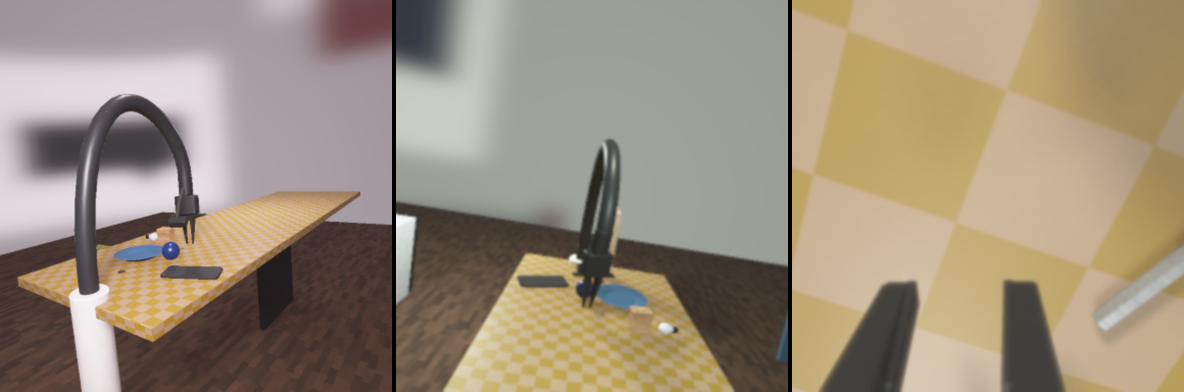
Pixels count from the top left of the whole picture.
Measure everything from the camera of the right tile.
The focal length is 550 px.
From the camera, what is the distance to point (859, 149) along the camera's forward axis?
10.7 cm

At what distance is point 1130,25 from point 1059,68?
0.014m

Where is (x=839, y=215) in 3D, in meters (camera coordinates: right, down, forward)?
(-0.031, 0.004, 0.114)

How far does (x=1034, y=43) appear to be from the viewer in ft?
0.315

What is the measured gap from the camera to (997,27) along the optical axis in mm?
95

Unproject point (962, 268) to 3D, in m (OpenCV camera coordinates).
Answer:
(-0.006, 0.016, 0.119)

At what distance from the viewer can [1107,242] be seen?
11.4cm

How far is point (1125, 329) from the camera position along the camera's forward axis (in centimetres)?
12.4

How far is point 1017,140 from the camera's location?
105mm

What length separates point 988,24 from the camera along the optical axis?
0.095m

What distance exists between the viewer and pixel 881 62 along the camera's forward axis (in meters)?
0.099

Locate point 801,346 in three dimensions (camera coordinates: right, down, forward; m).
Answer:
(-0.044, 0.036, 0.131)

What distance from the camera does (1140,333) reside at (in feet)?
0.407
